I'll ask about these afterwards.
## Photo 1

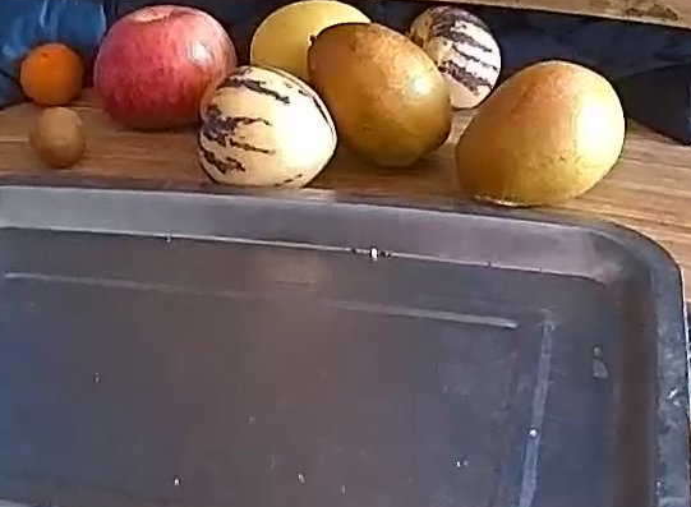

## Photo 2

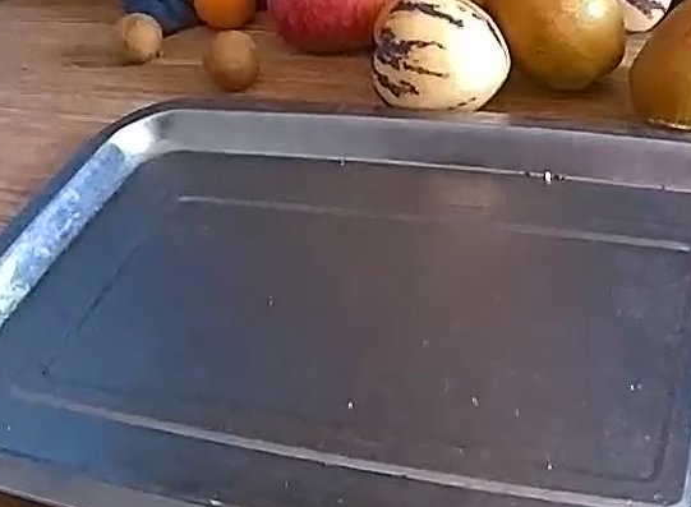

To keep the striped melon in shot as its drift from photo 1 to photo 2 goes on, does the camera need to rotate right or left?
right
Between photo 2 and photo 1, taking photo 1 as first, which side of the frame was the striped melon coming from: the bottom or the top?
the bottom
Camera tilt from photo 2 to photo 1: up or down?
up
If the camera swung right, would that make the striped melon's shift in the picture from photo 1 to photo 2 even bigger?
no
